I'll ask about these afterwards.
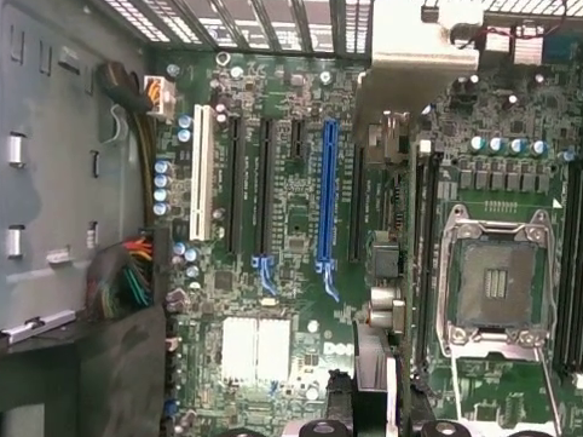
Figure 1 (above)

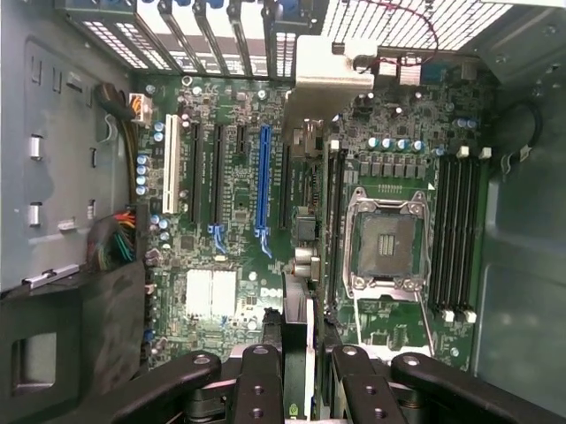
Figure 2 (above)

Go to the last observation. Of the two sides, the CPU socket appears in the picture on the right.
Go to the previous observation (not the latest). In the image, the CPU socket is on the right.
